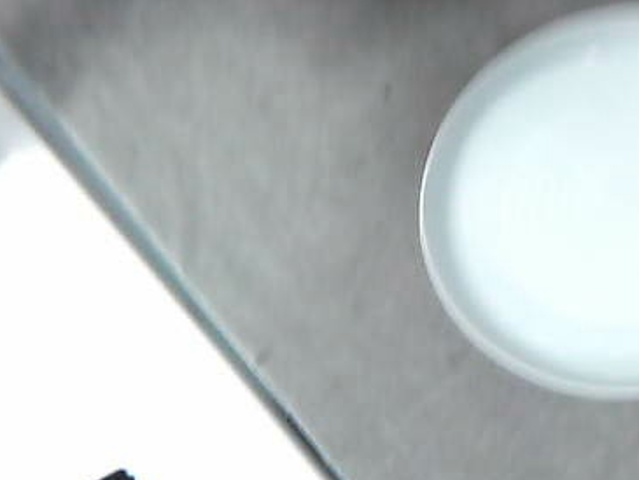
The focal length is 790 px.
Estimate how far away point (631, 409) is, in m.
0.351
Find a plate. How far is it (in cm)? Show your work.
Position in the image: (636, 181)
Endpoints: (634, 6), (634, 398)
Size in the image = 398 - 6 = 392 px
Real size ≈ 18.5 cm
Depth = focal length * real size / size in the image = 790 * 18.5 / 392 = 37.3 cm
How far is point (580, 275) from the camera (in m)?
0.368
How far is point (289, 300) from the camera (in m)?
0.411
